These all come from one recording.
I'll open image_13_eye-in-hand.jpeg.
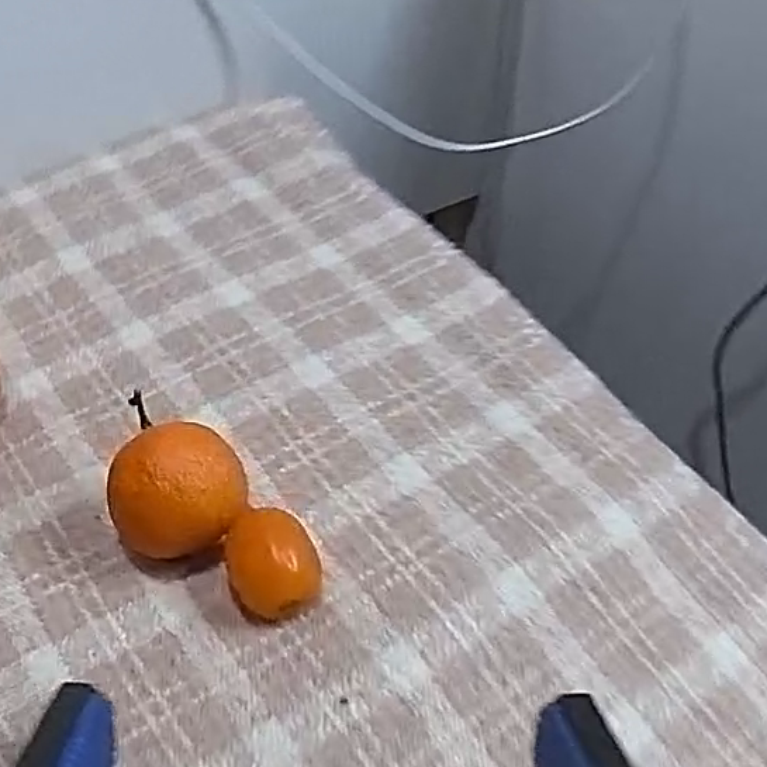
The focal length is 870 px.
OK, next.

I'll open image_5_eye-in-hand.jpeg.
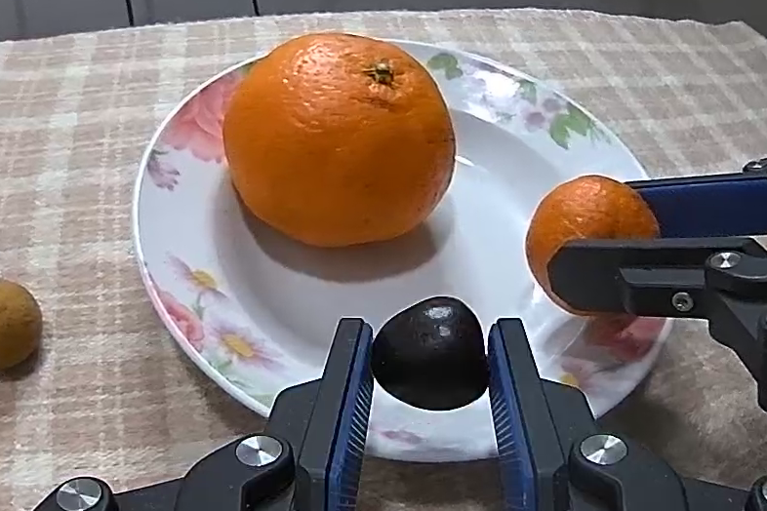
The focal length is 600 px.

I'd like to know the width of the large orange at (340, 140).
7.0 cm

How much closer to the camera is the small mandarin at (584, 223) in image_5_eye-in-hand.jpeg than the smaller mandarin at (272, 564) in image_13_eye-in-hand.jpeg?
6.2 cm

